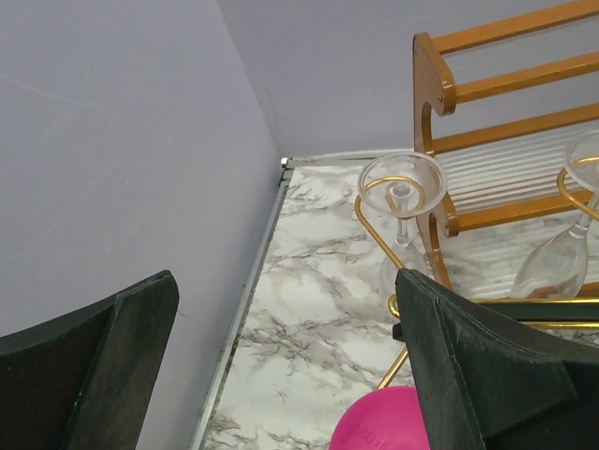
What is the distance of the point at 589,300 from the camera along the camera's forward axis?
8.28 inches

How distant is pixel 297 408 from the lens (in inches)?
18.80

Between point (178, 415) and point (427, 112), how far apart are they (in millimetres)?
483

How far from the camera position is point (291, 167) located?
78.1 centimetres

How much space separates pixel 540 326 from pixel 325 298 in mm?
372

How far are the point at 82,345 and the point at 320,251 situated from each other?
1.775 feet

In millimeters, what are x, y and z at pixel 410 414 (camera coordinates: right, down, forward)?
(55, 93, 182)

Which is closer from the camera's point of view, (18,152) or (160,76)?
(18,152)

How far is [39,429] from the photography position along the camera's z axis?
0.234 ft

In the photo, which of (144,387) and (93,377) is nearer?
(93,377)

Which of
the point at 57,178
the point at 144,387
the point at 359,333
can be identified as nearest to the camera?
the point at 144,387

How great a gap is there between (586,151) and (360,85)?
1.371 feet

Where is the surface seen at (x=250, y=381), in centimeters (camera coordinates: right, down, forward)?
(-6.7, 21.6, 51.5)

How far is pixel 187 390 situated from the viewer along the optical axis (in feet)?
1.643

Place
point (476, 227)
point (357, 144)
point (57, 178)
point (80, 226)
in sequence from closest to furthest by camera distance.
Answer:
point (57, 178) < point (80, 226) < point (476, 227) < point (357, 144)

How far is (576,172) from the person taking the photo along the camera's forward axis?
0.261 m

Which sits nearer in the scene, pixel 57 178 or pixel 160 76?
pixel 57 178

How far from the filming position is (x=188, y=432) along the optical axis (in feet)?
1.647

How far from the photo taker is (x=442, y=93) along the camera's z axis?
1.063ft

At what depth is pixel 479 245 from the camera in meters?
0.553

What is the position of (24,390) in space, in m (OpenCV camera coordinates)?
(-0.050, 0.030, 0.067)

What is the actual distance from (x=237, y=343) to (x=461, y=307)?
503 mm

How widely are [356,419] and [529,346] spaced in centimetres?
14.2
